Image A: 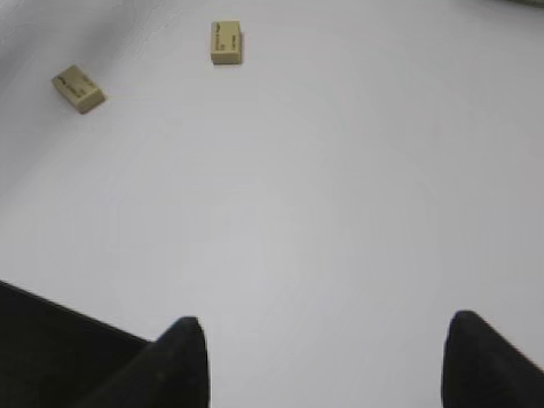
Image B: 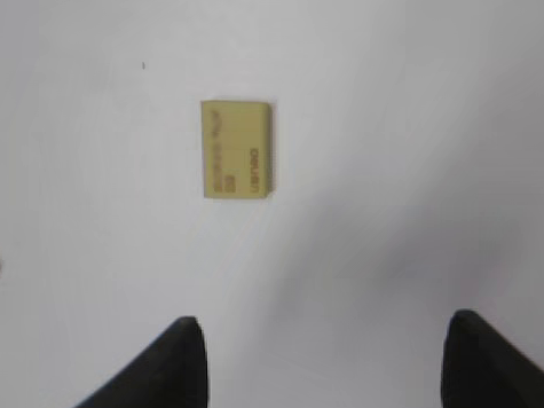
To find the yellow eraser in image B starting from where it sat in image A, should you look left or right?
right

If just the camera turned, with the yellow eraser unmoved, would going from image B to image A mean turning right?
yes

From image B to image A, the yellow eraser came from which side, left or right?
right

